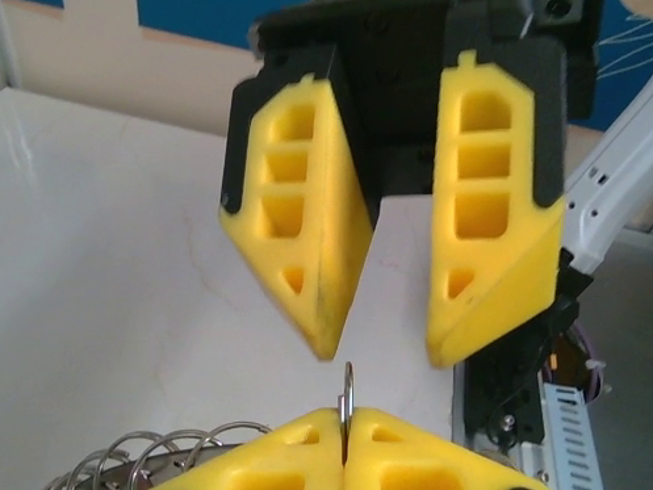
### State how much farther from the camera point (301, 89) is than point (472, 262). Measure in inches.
1.1

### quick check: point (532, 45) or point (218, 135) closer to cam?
point (532, 45)

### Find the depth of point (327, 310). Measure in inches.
4.6

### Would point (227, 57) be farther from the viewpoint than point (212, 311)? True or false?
True.

